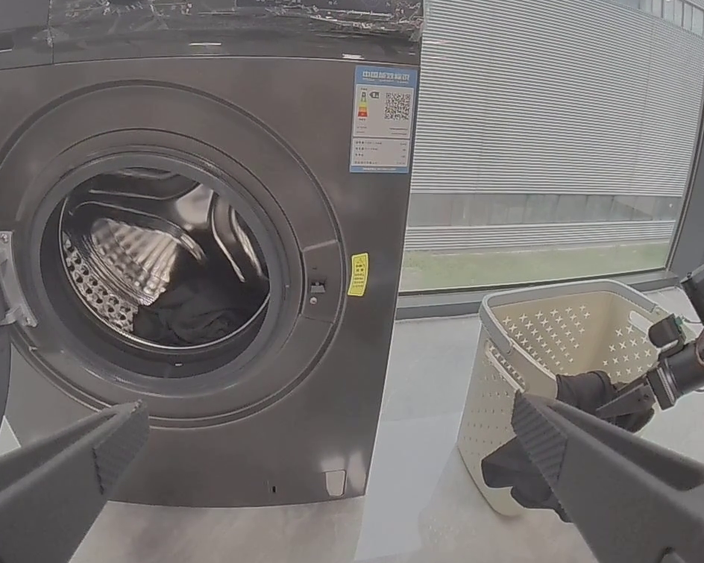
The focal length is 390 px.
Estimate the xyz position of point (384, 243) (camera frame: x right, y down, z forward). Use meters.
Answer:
(0.037, -0.043, 0.444)

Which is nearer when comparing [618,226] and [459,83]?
[459,83]

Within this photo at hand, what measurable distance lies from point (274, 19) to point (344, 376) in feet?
1.441

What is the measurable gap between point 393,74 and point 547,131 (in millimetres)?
971

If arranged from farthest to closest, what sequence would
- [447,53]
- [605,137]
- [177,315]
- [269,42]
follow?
1. [605,137]
2. [447,53]
3. [177,315]
4. [269,42]

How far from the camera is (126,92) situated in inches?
12.24

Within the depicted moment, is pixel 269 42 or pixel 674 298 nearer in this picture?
pixel 269 42

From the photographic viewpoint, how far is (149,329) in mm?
580

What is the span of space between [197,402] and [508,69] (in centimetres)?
111.8

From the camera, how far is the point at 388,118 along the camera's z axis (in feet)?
1.227

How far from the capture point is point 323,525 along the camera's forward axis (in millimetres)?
645

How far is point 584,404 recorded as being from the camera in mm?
468

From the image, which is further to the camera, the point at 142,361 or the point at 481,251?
the point at 481,251

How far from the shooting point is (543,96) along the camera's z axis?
1032 millimetres

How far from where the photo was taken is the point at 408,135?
387 millimetres

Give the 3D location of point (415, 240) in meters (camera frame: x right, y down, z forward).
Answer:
(0.194, -0.123, 1.187)

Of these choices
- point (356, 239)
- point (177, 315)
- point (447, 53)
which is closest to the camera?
point (356, 239)

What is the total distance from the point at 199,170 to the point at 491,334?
0.506 m

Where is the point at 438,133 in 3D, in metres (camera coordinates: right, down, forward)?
(0.246, -0.406, 1.021)

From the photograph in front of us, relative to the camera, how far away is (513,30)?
91.5 cm

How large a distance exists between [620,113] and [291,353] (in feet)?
4.495

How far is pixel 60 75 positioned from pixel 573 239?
60.51 inches

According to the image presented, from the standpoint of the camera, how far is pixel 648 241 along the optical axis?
145.8 cm
